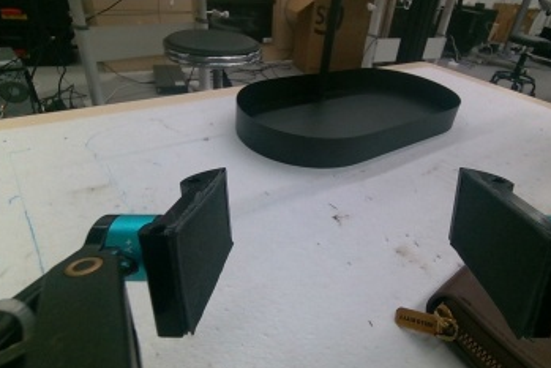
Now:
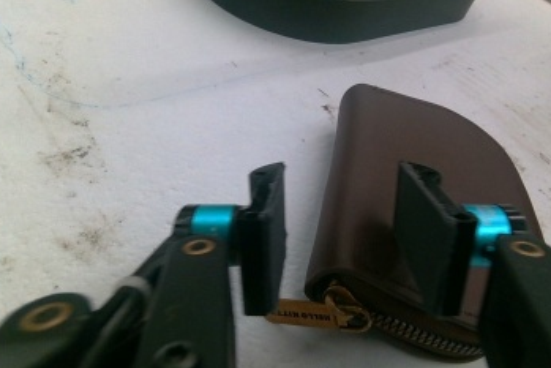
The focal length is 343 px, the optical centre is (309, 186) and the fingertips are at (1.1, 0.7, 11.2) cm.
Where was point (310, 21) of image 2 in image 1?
[320, 154]
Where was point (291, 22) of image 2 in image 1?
[306, 157]
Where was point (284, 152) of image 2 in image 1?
[305, 254]
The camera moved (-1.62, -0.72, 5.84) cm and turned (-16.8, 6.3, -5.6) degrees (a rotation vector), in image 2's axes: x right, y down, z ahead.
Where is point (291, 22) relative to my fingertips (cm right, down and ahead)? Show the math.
Match in image 1: (306, 157)
Lens distortion: small
Without the rotation = (306, 157) rotated by (16.8, -6.3, 5.6) degrees = (275, 47)
Disparity in y = 47 - 22 = 25 px
Pixels from centre = 47 - 186 = -139 px
Depth = (focal length * move down - pixels from centre * move ahead) / disparity = (343 * (-0.72) - (-139) * 5.84) / 25 = (-246.96 - (-811.76)) / 25 = 564.8 / 25 = 22.6 cm
Right of the camera = (x - centre x) * depth / focal length = (291 - 309) * 22.6 / 343 = -1.2 cm
Down from the camera = (y - centre y) * depth / focal length = (22 - 186) * 22.6 / 343 = -10.8 cm
From the fingertips = (right, down, depth) - fingertips = (-1.2, -10.8, 22.6) - (1.1, 0.7, 11.2) = (-2.3, -11.5, 11.4) cm
Between the fingers? no
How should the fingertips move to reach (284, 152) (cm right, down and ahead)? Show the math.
Match in image 1: (305, 254)
Lens distortion: small, but the shift is too small to rely on once the turn is undone
Estimated depth: about 15.6 cm
Right of the camera = (x - centre x) * depth / focal length = (284 - 309) * 15.6 / 343 = -1.1 cm
Down from the camera = (y - centre y) * depth / focal length = (152 - 186) * 15.6 / 343 = -1.5 cm
From the fingertips = (right, down, depth) - fingertips = (-1.1, -1.5, 15.6) - (1.1, 0.7, 11.2) = (-2.2, -2.2, 4.4) cm
Between the fingers? no
